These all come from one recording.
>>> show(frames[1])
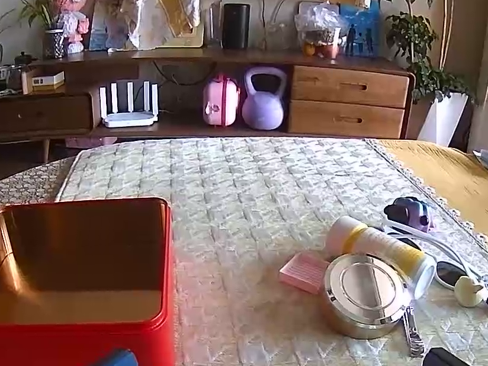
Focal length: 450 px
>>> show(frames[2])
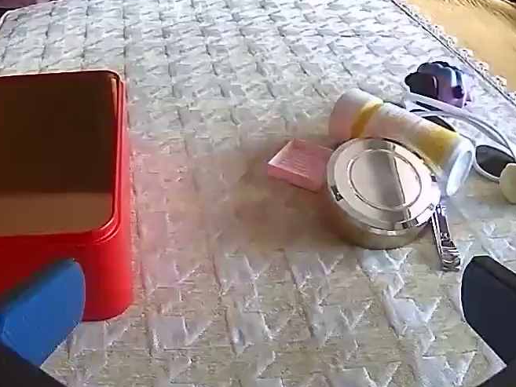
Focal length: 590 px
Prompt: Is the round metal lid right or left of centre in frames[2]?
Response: right

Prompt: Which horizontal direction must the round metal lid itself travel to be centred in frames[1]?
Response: left

